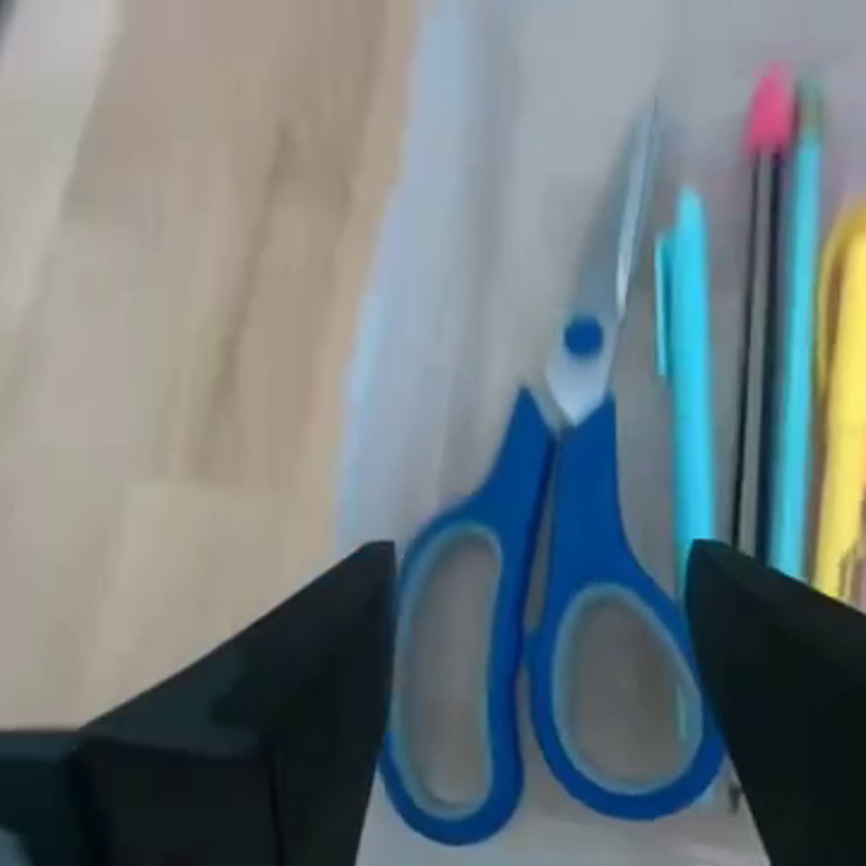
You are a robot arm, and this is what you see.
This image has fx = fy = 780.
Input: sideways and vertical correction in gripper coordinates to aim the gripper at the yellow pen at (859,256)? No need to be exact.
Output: 0.08 m right, 0.03 m up
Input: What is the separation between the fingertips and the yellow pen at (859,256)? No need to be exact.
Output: Approximately 0.13 m
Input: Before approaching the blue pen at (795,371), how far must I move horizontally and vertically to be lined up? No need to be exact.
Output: 0.07 m right, 0.01 m up
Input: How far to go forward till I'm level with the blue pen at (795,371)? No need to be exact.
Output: Approximately 0.08 m
